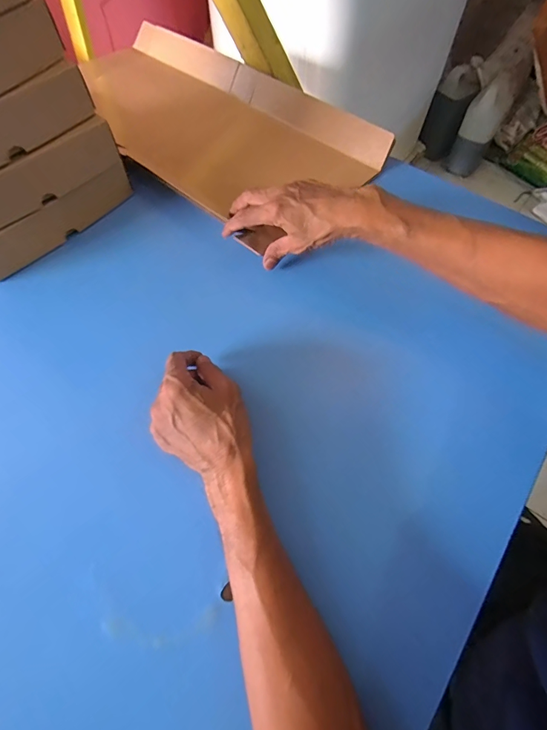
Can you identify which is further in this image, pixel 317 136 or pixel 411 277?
pixel 317 136

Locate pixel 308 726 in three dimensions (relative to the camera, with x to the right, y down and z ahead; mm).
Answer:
(22, 221, 239)

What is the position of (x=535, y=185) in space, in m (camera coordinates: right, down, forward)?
(1.029, -0.706, 1.541)

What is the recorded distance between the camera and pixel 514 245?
0.355m

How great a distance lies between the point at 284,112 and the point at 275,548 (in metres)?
0.654

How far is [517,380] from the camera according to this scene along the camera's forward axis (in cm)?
42.6

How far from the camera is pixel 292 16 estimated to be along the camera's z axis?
2.789 ft

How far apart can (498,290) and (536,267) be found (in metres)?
0.038

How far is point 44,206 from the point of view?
1.558ft

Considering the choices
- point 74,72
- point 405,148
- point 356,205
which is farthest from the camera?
point 405,148

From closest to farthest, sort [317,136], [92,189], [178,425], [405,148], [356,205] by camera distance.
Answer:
[178,425] → [356,205] → [92,189] → [317,136] → [405,148]

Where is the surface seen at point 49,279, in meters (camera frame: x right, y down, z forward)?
(-0.294, -0.112, 0.513)

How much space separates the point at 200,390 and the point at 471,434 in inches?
11.62

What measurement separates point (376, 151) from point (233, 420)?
1.563ft

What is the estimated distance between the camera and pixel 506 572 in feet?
1.703

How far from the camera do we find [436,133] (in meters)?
1.535

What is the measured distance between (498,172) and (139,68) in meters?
1.507

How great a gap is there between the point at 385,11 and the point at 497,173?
788 mm

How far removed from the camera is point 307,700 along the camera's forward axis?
248 mm

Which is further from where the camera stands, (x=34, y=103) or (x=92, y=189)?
(x=92, y=189)

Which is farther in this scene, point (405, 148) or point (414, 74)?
point (405, 148)

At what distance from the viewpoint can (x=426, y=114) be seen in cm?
146.1

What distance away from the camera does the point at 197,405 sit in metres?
0.336
